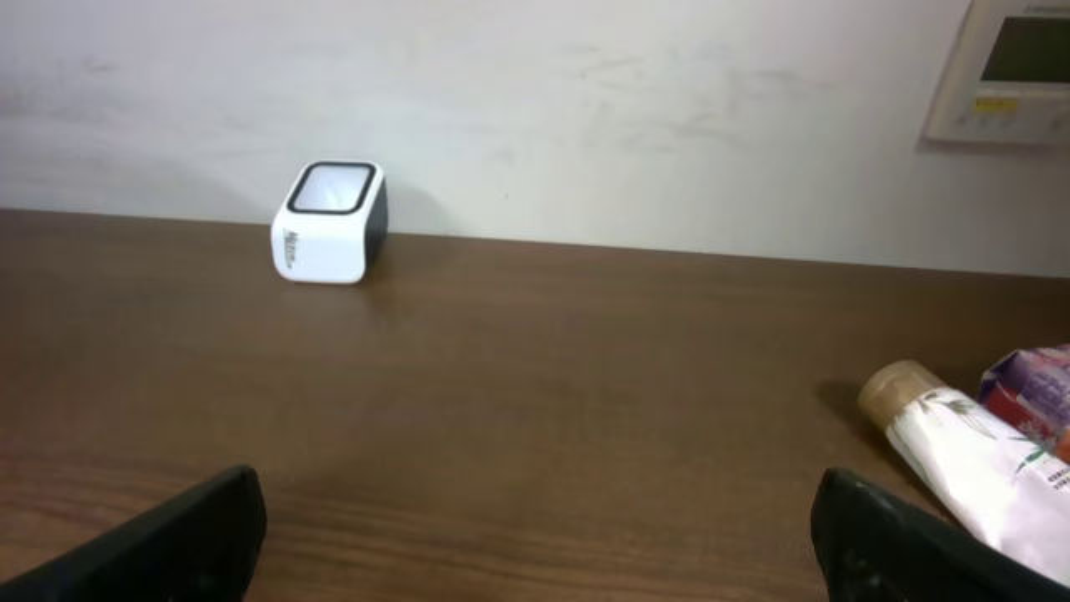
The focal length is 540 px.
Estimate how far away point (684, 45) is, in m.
0.526
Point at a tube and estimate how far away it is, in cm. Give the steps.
Position in the image: (962, 460)
Opposite edges: (949, 509), (1007, 425)
Span in the image = sqrt((1007 - 949)^2 + (509 - 425)^2) = 102 px
Actual span: about 5.7 cm
Depth = focal length * actual span / span in the image = 540 * 5.7 / 102 = 30.2 cm
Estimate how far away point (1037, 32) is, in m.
0.486
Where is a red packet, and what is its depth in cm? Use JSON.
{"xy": [1037, 388], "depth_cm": 34.4}
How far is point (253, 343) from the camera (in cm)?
43.8
